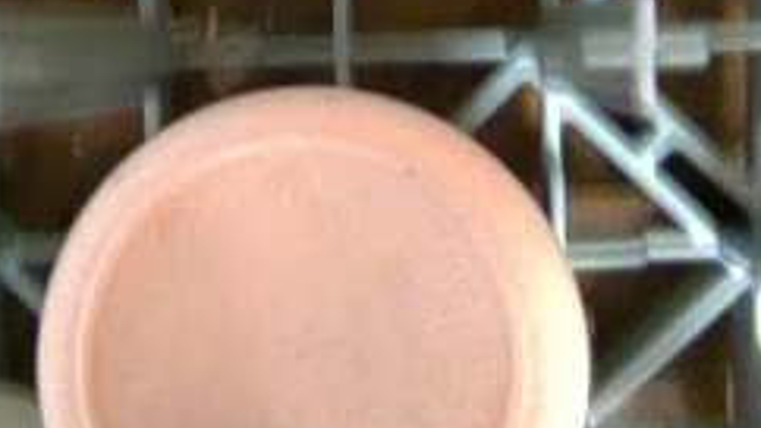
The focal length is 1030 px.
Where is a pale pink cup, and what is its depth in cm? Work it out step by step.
Position in the image: (212, 300)
Opposite edges: (46, 315), (586, 380)
Apparent size = √((586 - 46)² + (380 - 315)²) = 544 px
Real size ≈ 6.3 cm
Depth = focal length × real size / apparent size = 1030 × 6.3 / 544 = 11.9 cm
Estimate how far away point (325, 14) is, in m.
0.202
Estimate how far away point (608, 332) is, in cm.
19.9
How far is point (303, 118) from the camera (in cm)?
12.1
